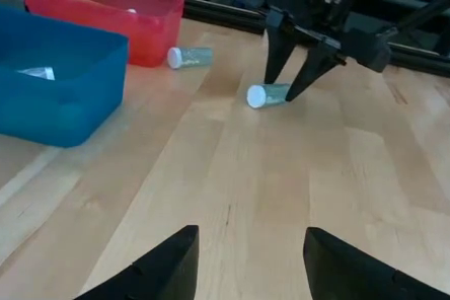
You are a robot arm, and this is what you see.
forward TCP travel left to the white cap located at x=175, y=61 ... 15.1 inches
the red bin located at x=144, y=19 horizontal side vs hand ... left
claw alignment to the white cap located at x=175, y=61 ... left by 3.0 inches; up by 2.5 inches
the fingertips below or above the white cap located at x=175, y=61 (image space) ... below
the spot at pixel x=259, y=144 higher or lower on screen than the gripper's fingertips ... higher
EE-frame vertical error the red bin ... up by 4.4 inches
